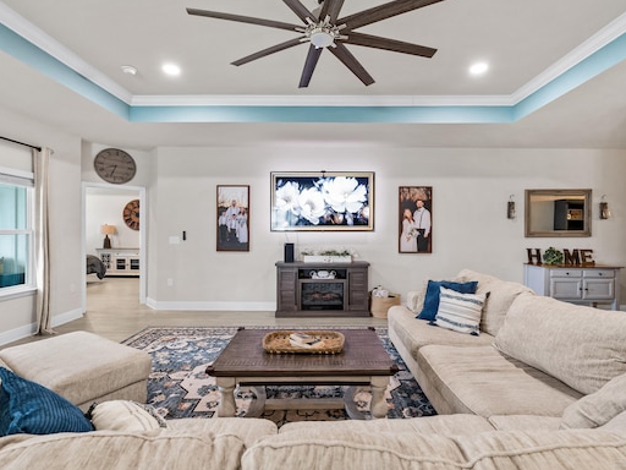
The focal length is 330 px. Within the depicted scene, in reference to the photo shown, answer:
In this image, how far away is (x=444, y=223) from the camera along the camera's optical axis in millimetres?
5087

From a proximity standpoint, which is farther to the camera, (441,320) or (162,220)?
(162,220)

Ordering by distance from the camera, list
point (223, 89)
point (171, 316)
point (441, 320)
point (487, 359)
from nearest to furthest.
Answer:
1. point (487, 359)
2. point (441, 320)
3. point (223, 89)
4. point (171, 316)

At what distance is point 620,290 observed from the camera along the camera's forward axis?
4949 millimetres

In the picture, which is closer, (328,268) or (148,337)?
(148,337)

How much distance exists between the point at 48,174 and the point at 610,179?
8.03 m

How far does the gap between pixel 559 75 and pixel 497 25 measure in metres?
1.19

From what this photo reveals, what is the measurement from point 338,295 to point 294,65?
315 centimetres

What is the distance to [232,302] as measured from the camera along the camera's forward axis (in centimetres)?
516

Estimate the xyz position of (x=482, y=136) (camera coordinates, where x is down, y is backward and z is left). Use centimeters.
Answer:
(-136, -441, -234)

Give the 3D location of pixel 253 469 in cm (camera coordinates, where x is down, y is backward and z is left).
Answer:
(39, -56, 10)

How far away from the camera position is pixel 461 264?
5102mm

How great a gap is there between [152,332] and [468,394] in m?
3.67

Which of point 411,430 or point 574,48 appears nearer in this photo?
point 411,430

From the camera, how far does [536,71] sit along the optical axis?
3.20 meters

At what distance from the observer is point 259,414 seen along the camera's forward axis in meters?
2.19

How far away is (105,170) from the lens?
201 inches

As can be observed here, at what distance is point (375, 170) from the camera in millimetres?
5084

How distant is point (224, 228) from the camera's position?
5.17 m

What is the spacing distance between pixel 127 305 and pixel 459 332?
16.9ft

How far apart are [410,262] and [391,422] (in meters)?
3.89

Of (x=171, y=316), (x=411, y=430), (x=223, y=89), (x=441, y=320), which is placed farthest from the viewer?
(x=171, y=316)

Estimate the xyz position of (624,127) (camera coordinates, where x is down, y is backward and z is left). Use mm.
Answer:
(-1350, -3964, -3932)
